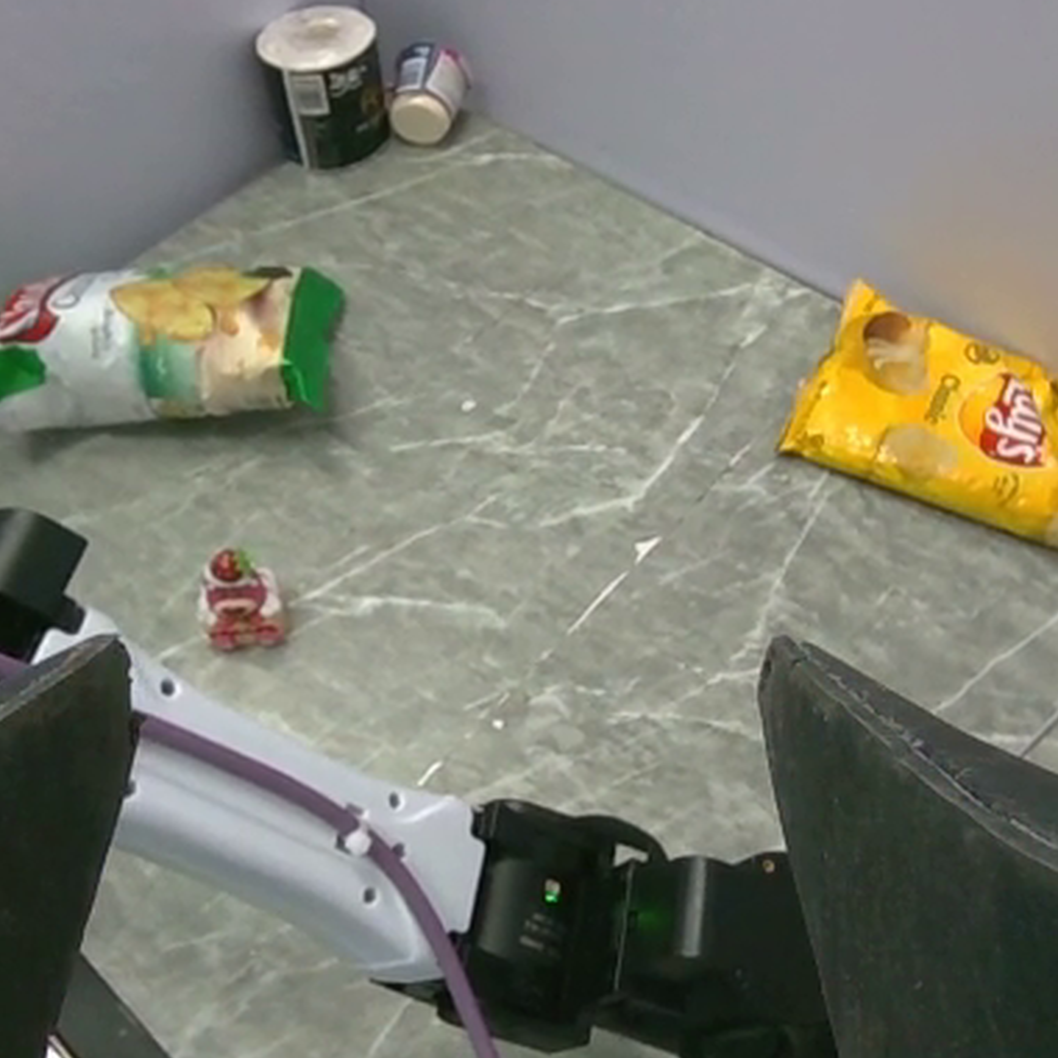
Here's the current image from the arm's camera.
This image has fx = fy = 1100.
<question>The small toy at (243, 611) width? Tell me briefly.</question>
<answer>Roughly 5 centimetres.</answer>
